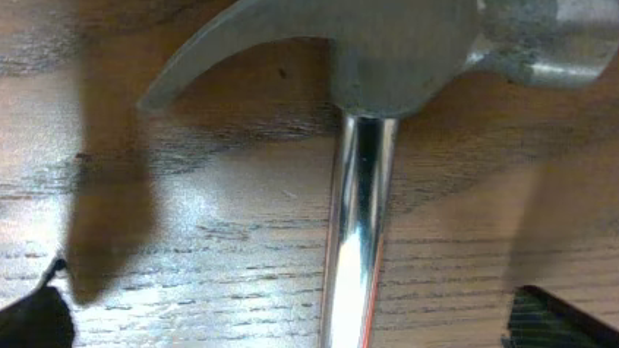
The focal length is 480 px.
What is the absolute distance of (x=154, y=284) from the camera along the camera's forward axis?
0.328ft

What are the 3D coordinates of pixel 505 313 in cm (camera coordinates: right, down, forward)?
(4.3, 3.1, 10.7)

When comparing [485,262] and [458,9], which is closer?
[458,9]

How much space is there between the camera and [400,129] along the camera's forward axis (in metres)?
0.09

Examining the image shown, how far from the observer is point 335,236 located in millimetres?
92

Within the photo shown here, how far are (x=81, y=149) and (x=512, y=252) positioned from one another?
8.8 centimetres

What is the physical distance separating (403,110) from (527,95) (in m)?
0.03

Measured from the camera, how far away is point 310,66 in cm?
8.1

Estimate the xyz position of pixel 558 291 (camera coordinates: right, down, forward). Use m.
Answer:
(0.053, 0.025, 0.105)

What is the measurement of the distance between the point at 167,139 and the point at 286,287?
0.04m

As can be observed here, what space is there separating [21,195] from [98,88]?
28mm

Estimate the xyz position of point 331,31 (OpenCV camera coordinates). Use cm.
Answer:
(0.3, -2.0, 6.6)

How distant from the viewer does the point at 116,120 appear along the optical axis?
0.274ft

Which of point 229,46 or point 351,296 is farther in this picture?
point 351,296

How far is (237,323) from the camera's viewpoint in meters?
0.11

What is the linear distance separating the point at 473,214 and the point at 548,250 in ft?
0.06

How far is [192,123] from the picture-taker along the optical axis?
84mm

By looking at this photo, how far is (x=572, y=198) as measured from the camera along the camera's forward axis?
0.311 feet

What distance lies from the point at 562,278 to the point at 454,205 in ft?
0.10

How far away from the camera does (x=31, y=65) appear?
7.8 cm

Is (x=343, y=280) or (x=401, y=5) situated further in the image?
(x=343, y=280)
